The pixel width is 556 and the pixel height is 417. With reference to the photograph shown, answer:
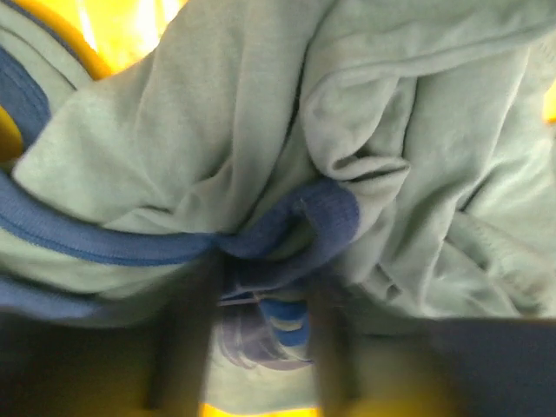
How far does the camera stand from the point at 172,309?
7.9 cm

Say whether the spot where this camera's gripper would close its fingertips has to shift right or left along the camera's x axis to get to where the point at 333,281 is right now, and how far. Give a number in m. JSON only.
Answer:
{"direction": "right", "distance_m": 0.023}

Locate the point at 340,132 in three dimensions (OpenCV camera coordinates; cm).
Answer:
(1.9, -2.3, 10.2)

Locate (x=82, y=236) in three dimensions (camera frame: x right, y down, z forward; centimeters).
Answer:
(-7.0, 0.9, 12.1)

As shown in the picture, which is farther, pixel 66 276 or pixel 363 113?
pixel 66 276

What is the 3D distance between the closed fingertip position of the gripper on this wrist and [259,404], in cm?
8.1

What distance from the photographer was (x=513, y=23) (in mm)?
102

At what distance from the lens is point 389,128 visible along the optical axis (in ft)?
0.371

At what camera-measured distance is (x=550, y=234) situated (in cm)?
13.7

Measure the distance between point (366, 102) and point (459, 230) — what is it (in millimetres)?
70

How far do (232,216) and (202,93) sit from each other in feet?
0.131

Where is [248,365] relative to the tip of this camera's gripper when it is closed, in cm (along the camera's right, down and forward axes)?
(-0.7, 5.3, 0.6)

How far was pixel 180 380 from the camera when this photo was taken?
0.277 feet

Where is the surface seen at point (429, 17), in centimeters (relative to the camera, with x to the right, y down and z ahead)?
(4.6, -5.8, 10.1)

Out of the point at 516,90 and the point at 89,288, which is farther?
the point at 89,288

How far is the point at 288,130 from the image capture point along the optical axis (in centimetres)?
10.8

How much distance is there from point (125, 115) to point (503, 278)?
158 millimetres

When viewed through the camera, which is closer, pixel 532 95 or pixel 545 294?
pixel 532 95

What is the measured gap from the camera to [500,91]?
0.108m

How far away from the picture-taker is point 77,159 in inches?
4.46

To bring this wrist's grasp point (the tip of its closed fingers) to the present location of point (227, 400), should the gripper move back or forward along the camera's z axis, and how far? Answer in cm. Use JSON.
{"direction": "forward", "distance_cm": 2.0}

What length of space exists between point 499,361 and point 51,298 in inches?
5.86

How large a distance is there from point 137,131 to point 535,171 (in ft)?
0.476

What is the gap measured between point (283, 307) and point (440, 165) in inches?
2.95

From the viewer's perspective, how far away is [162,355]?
0.233 feet
